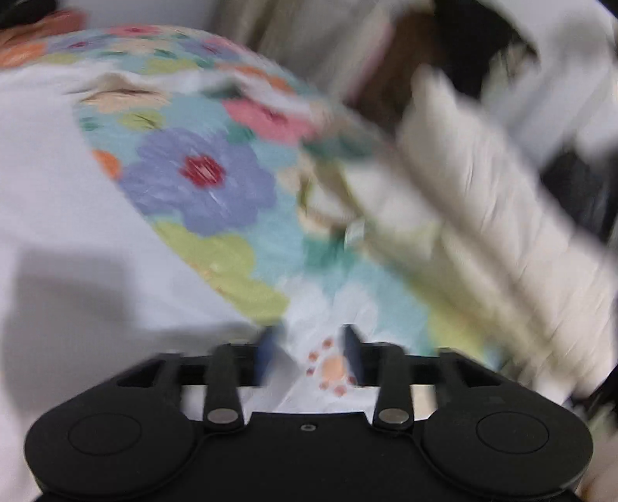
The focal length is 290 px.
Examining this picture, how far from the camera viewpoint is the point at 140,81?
310mm

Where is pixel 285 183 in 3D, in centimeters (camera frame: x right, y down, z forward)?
(-2.5, -7.2, 30.6)

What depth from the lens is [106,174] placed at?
7.94 inches

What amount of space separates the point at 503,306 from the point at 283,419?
0.952 ft

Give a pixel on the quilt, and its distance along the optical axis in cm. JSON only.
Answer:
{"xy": [200, 180], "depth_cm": 25.2}

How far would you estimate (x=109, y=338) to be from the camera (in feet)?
0.45

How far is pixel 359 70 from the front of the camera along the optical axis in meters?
0.77

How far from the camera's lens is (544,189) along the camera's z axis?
63.7 centimetres

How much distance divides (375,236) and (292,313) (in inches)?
4.96

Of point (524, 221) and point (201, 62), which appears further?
point (201, 62)

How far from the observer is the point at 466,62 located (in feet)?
2.01

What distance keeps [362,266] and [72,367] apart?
9.96 inches

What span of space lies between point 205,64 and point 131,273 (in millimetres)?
517

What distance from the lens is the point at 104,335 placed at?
0.14 metres

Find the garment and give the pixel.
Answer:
(57, 231)

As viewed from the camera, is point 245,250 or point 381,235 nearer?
point 245,250

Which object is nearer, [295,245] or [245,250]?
[245,250]

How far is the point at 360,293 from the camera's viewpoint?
25.3cm

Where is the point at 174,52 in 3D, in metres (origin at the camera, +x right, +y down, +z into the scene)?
(-0.287, -0.437, 0.470)
